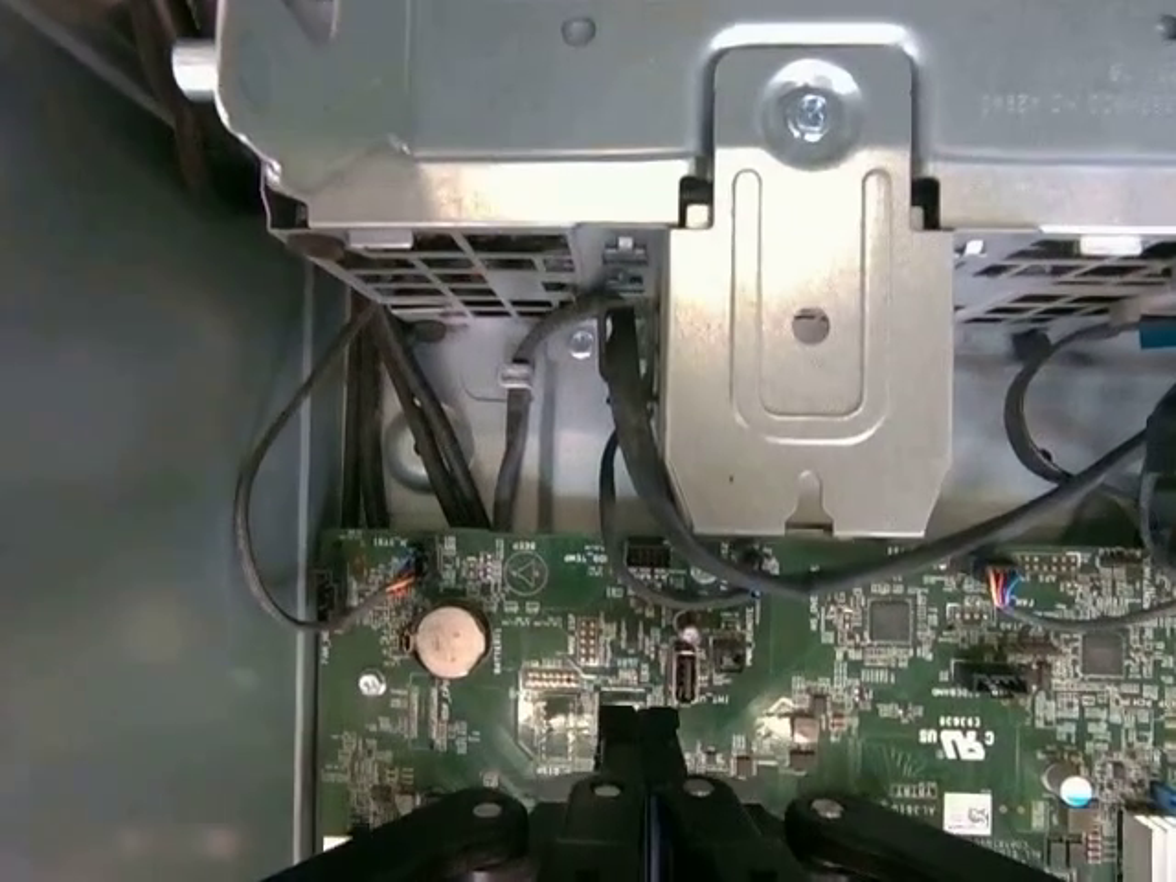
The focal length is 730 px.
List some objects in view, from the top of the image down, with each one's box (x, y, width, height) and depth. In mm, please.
1. silver metal bracket: [660, 46, 294, 491]; 124 mm
2. black cable: [492, 290, 140, 241]; 182 mm
3. black cable: [340, 294, 26, 235]; 223 mm
4. black cable: [373, 311, 116, 218]; 219 mm
5. black cable: [603, 312, 542, 287]; 132 mm
6. black cable: [1003, 322, 138, 196]; 188 mm
7. black cable: [353, 325, 38, 204]; 222 mm
8. silver metal bracket: [498, 362, 37, 29]; 219 mm
9. green circuit board: [318, 531, 858, 351]; 201 mm
10. black cable: [1001, 599, 175, 35]; 197 mm

